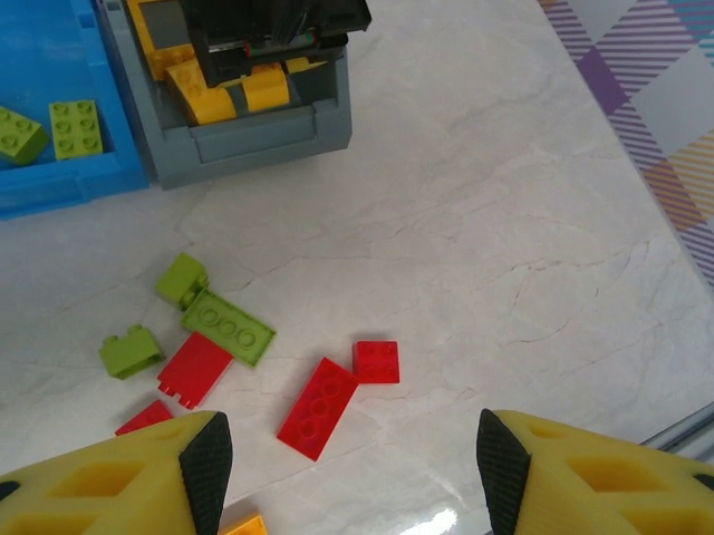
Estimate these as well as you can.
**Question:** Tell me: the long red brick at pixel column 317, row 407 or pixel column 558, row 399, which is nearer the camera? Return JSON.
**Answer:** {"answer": "long red brick at pixel column 317, row 407"}

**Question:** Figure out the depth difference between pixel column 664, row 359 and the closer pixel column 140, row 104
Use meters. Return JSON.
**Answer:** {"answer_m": 0.137}

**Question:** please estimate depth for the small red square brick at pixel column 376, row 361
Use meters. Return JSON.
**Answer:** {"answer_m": 0.326}

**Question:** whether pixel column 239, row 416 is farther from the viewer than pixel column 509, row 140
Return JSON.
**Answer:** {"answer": false}

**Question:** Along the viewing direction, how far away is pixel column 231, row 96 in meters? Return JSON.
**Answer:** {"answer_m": 0.355}

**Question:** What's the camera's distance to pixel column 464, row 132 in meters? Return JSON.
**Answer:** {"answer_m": 0.445}

